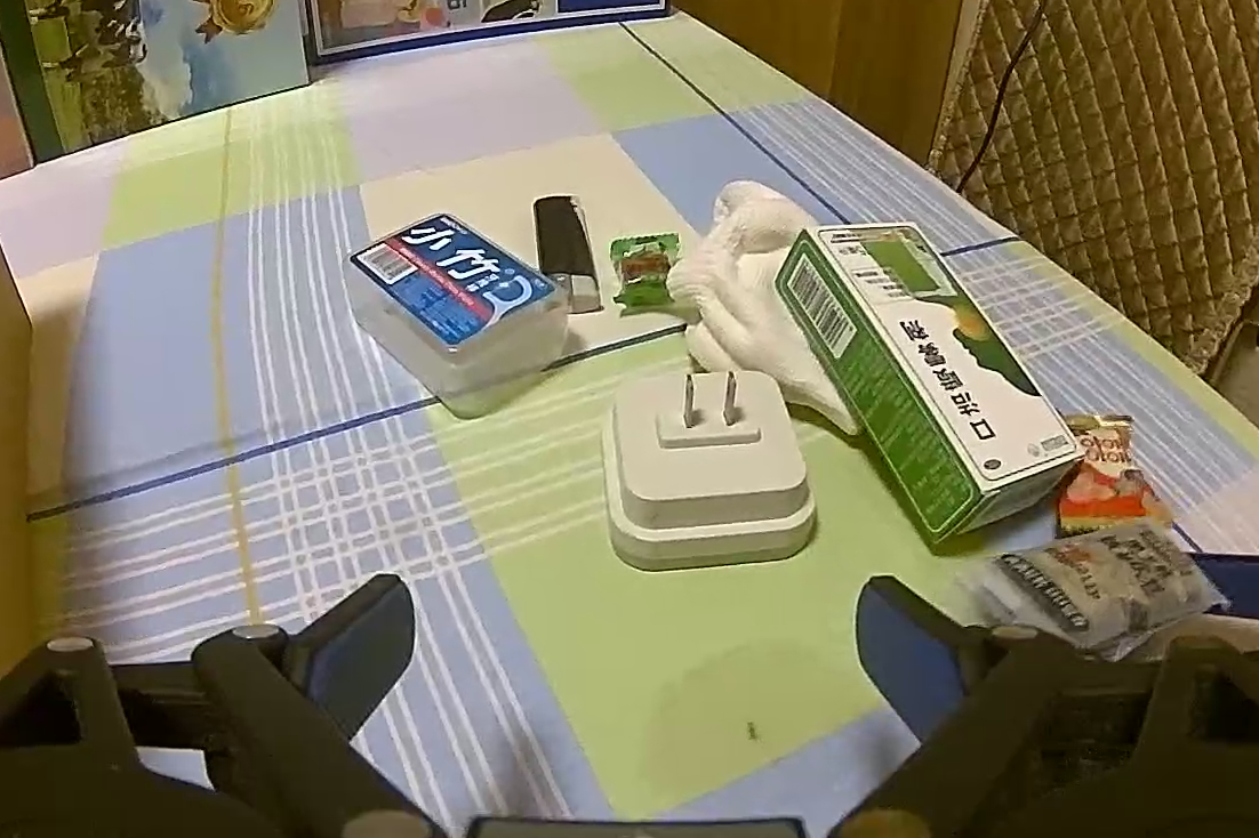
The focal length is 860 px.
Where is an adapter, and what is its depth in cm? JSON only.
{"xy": [711, 474], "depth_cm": 25.3}
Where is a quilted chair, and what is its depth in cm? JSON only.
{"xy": [1151, 91], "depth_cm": 67.5}
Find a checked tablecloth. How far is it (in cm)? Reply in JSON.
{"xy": [225, 343], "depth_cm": 33.2}
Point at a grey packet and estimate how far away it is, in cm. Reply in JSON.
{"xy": [1099, 582], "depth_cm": 20.2}
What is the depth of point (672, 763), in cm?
21.0
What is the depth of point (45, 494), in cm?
26.4
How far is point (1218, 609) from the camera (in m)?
0.201
